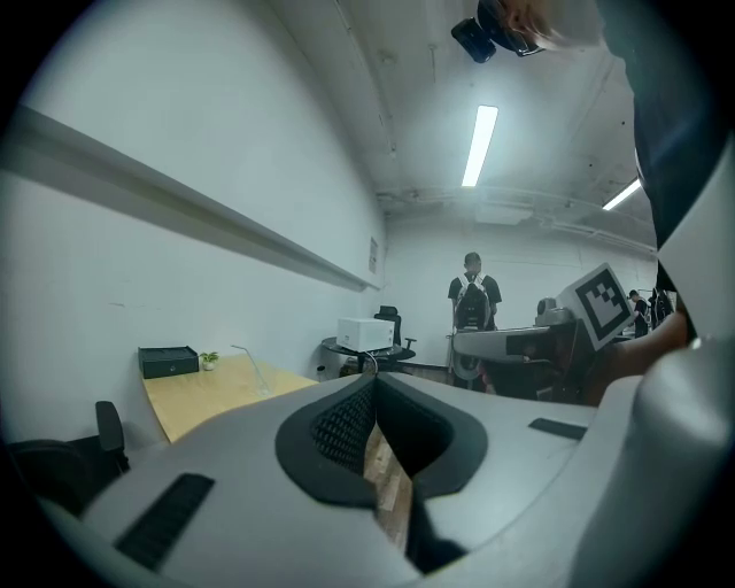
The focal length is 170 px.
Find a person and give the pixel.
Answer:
(471, 304)

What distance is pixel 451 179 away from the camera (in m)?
2.16

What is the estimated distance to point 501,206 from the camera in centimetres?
223.1

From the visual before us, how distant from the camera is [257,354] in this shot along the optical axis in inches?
38.70

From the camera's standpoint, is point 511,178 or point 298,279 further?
point 511,178

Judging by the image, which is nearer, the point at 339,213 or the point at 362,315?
the point at 339,213

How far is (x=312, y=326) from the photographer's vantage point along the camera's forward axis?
1.56 m

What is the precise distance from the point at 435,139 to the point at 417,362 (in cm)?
335.8

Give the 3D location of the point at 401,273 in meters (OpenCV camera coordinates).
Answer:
(0.594, -0.355, 3.207)

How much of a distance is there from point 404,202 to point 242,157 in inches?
108.47

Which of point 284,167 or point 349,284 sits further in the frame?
point 349,284

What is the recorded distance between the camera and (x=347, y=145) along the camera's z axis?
157.7 cm

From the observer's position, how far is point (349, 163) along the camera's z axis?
5.505ft

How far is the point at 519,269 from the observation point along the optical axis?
2.58 m

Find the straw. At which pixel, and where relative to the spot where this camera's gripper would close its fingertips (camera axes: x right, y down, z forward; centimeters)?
(256,372), offset (-53.3, 31.8, 57.1)

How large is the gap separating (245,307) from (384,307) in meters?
2.16

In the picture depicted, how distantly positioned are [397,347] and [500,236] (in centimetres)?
291.9

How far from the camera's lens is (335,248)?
1588 millimetres

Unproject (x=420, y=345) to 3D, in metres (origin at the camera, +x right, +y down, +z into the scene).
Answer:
(0.917, 0.940, 2.970)
